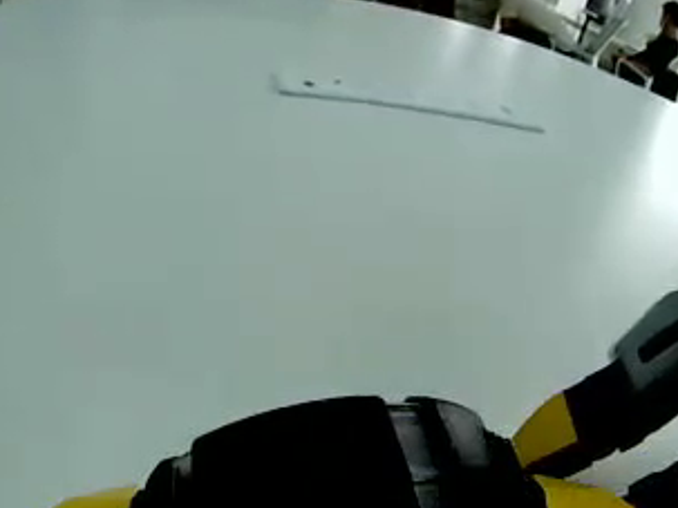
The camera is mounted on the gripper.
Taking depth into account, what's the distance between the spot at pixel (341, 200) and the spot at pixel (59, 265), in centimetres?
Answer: From the spot at pixel (341, 200) to the spot at pixel (59, 265) it is 15.8 cm.
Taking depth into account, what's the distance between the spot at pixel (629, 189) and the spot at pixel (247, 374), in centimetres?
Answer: From the spot at pixel (629, 189) to the spot at pixel (247, 374) it is 40.8 cm.
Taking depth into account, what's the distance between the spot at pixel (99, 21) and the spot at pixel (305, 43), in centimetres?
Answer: From the spot at pixel (99, 21) to the spot at pixel (305, 43) it is 25.6 cm.
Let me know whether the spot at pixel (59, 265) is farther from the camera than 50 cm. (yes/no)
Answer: no
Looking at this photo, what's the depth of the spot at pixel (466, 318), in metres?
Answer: The range from the camera to the spot at pixel (466, 318) is 0.220 m.
